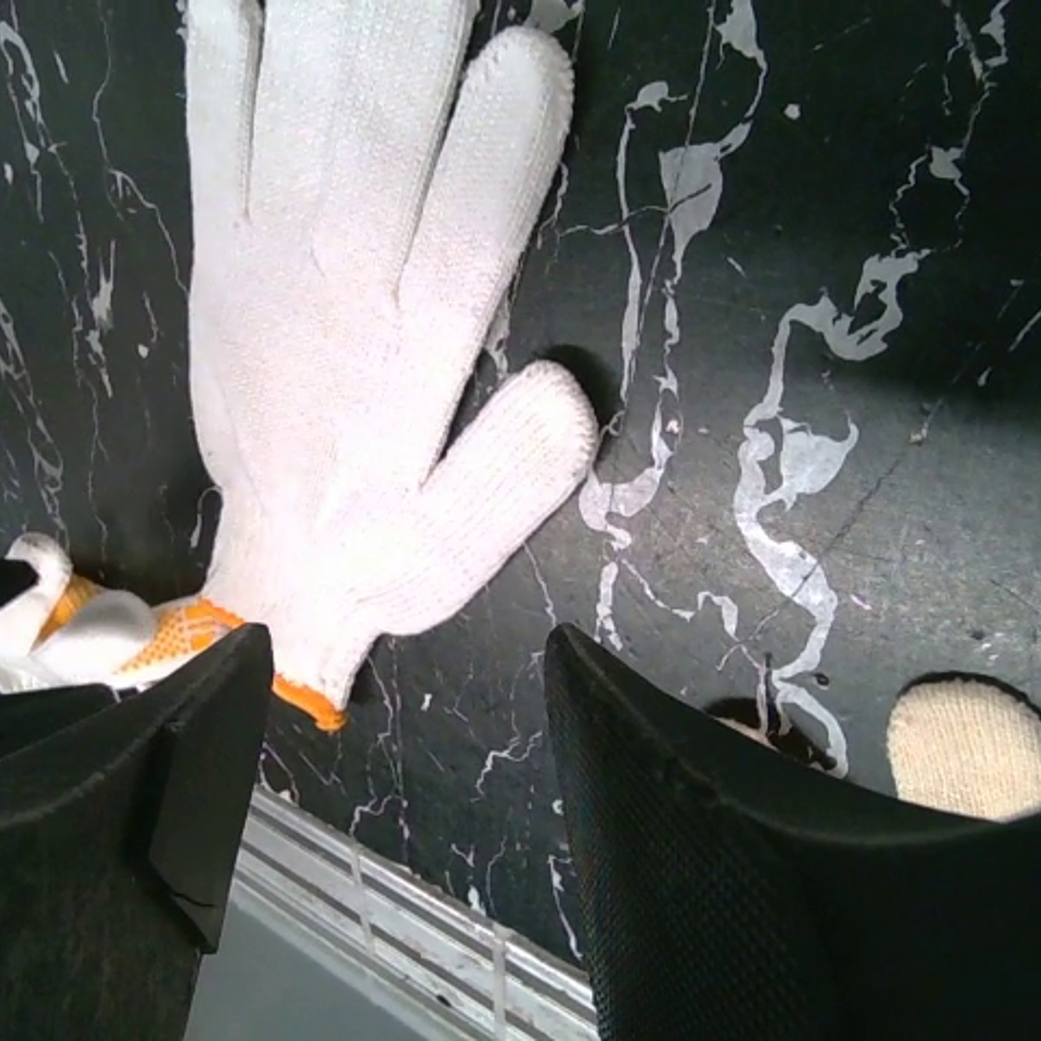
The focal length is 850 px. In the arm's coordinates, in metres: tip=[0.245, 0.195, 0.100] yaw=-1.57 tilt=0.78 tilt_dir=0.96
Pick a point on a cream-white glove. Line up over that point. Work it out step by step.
Cream-white glove: at (365, 217)
Where the gripper would land: (631, 492)
Offset right in the picture ≈ -0.077 m
Offset up in the picture ≈ 0.060 m
Picture right, in the arm's axes = (cos(yaw), sin(yaw)) = (cos(-1.57), sin(-1.57)) = (0.001, -1.000)
Picture up, in the arm's axes = (-sin(yaw), cos(yaw)) = (1.000, 0.001)
Move = offset right × picture right + offset up × picture up = -0.077 × (0.001, -1.000) + 0.060 × (1.000, 0.001) = (0.060, 0.077) m
New position = tip + move = (0.245, 0.195) + (0.060, 0.077) = (0.305, 0.272) m
Length of the move = √(0.060² + 0.077²) = 0.098 m
Lined up to begin with (within 0.02 m)? 0.098 ≥ 0.02, so no
